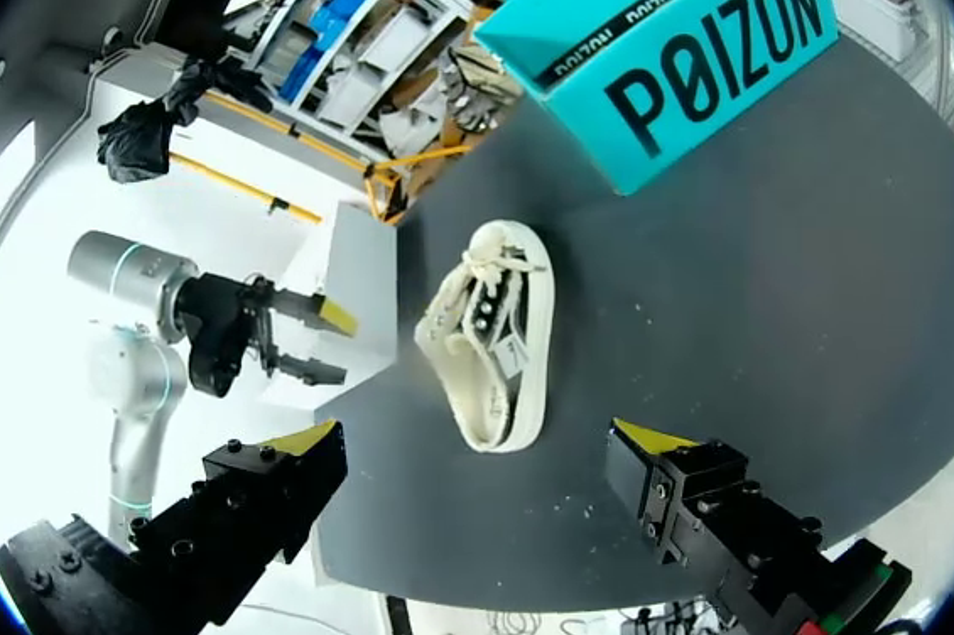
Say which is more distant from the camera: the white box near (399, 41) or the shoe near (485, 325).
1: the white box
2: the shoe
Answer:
1
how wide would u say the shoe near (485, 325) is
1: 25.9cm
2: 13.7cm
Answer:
2
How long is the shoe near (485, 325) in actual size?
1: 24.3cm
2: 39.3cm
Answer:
1
